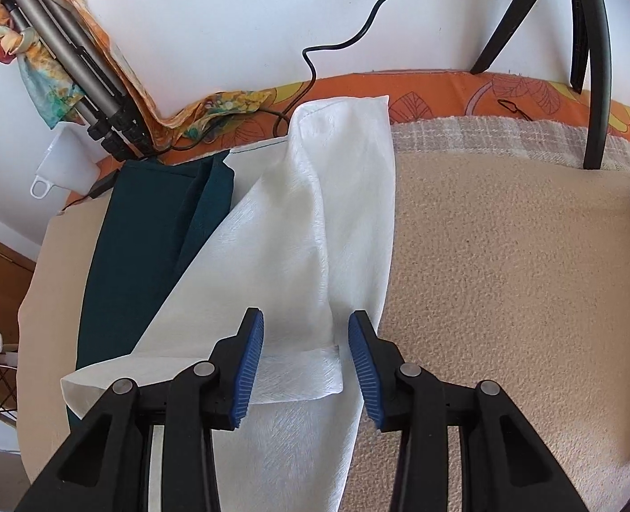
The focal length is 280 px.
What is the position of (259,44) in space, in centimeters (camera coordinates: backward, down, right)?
(-18.8, -18.5, -4.6)

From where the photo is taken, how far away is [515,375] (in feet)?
0.293

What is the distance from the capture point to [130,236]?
0.632ft

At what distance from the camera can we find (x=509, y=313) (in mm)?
101

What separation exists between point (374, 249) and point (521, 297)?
7.6 cm

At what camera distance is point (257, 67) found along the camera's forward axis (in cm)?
21.2

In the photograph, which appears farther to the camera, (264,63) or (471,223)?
(264,63)

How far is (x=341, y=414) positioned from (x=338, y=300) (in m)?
0.050

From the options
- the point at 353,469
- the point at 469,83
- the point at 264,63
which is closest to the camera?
the point at 353,469

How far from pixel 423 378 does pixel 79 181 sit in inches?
18.00

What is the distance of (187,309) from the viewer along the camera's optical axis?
13.3 centimetres

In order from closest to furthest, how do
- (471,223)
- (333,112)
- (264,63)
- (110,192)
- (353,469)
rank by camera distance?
(353,469) < (471,223) < (333,112) < (264,63) < (110,192)

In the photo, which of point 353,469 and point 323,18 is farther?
point 323,18

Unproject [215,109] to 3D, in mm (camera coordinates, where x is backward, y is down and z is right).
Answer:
(-225, -140, -93)

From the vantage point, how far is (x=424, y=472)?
0.041 m

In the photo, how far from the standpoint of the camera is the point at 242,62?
0.207 metres

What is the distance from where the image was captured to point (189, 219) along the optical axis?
0.171m

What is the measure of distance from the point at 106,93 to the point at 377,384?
303mm

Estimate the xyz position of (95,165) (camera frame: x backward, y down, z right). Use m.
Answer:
(-0.317, -0.141, -0.342)

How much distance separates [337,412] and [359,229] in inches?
3.28

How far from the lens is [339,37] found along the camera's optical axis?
0.587 feet

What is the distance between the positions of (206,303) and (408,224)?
0.356ft
